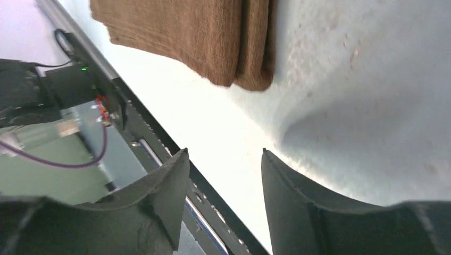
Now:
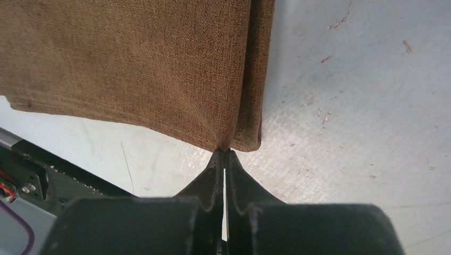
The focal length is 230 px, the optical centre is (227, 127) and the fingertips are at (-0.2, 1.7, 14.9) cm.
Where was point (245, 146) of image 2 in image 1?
[248, 82]
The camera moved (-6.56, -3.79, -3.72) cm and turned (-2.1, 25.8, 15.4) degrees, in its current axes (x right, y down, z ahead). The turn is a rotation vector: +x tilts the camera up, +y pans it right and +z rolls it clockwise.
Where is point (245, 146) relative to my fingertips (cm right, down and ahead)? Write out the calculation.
Same point in image 1: (248, 82)
Lens distortion: small
Without the rotation = (248, 82) rotated by (2.1, -25.8, -15.4) degrees = (126, 80)
Parallax in x = 126 − 245 = -119 px
Pixels from centre = 126 − 227 = -101 px
Depth = (focal length × move right − pixels from centre × move ahead) / parallax = (230 × (-6.56) − (-101) × (-3.72)) / (-119) = (-1508.8 − 375.72) / (-119) = -1884.52 / (-119) = 15.8 cm
Right of the camera = (x − centre x) × depth / focal length = (245 − 227) × 15.8 / 230 = 1.2 cm
Down from the camera = (y − centre y) × depth / focal length = (146 − 127) × 15.8 / 230 = 1.3 cm
From the fingertips = (right, down, depth) − fingertips = (1.2, 1.3, 15.8) − (-0.2, 1.7, 14.9) = (1.4, -0.4, 0.9) cm
Would closing now pinch that exact spot? maybe
